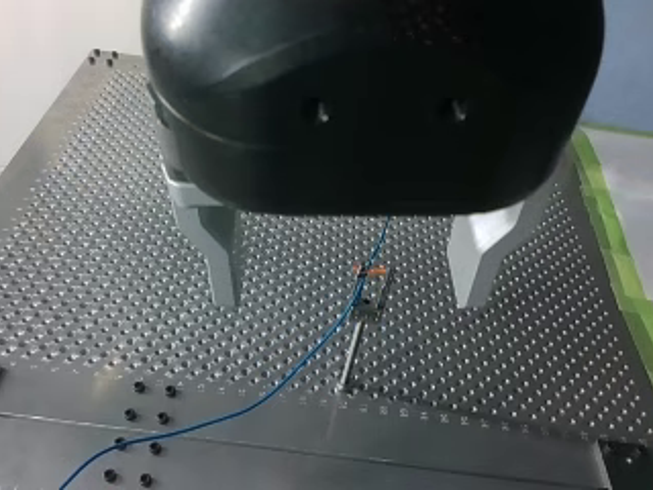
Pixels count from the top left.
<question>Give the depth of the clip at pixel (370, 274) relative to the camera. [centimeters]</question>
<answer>52.7 cm</answer>
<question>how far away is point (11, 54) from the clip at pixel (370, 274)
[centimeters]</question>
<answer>145.0 cm</answer>
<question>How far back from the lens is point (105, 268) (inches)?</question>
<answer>27.3 in</answer>
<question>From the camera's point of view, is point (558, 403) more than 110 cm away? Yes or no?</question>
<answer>No</answer>
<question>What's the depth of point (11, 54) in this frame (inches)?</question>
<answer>62.4 in</answer>
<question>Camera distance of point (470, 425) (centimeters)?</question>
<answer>60.6 cm</answer>
